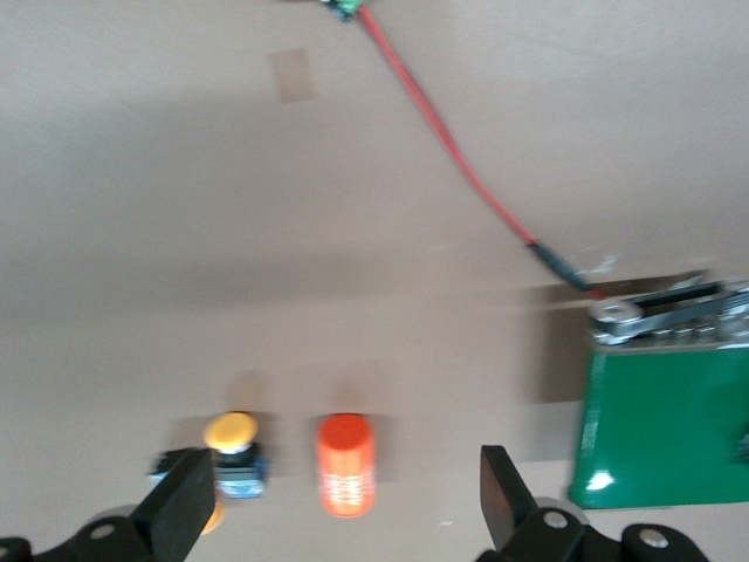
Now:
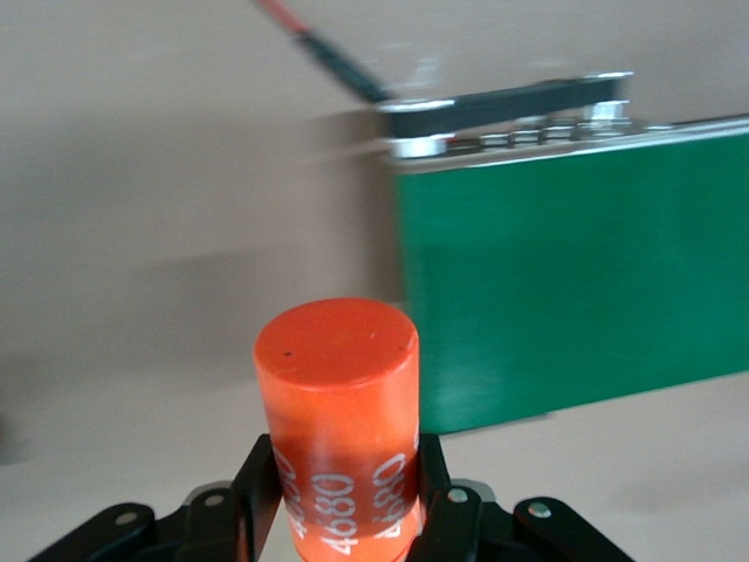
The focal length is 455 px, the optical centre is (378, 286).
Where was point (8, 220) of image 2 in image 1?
[322, 334]
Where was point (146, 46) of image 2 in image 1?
[433, 245]
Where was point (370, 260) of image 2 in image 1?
[542, 374]
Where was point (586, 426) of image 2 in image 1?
[688, 509]
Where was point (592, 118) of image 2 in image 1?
[730, 315]
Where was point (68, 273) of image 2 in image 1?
[345, 366]
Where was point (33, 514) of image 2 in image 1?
[274, 509]
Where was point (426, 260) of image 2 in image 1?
[603, 402]
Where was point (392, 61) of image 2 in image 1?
[586, 257]
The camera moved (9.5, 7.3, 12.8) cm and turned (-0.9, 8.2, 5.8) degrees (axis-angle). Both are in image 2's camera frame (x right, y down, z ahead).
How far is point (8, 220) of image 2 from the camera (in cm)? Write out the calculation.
Match in image 1: (322, 334)
Lens distortion: small
Corrected for the turn = (322, 334) rotated by (0.9, -8.2, -5.8) degrees = (259, 337)
Parallax in x = 259 - 8 = 251 px
Pixels from centre = 259 - 378 = -119 px
Depth = (focal length * move right - pixels from centre * move ahead) / parallax = (455 * 9.5 - (-119) * 12.8) / 251 = (4322.5 - (-1523.2)) / 251 = 5845.7 / 251 = 23.3 cm
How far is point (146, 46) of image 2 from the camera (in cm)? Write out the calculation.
Match in image 1: (433, 245)
Lens distortion: small
Corrected for the turn = (433, 245) rotated by (0.9, -8.2, -5.8) degrees = (363, 236)
Parallax in x = 363 - 146 = 217 px
Pixels from centre = 363 - 378 = -15 px
Depth = (focal length * move right - pixels from centre * move ahead) / parallax = (455 * 9.5 - (-15) * 12.8) / 217 = (4322.5 - (-192)) / 217 = 4514.5 / 217 = 20.8 cm
